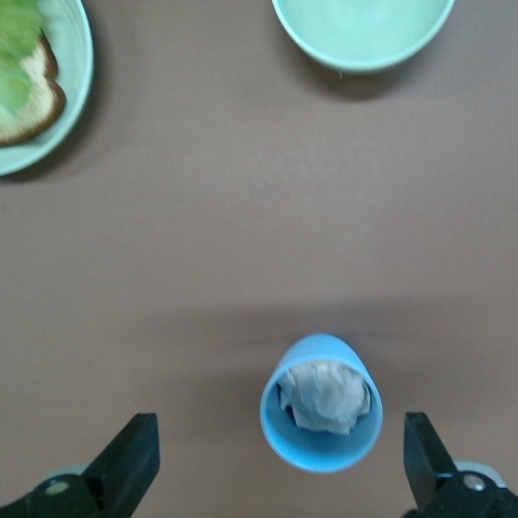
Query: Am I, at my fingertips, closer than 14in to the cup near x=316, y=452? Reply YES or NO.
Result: YES
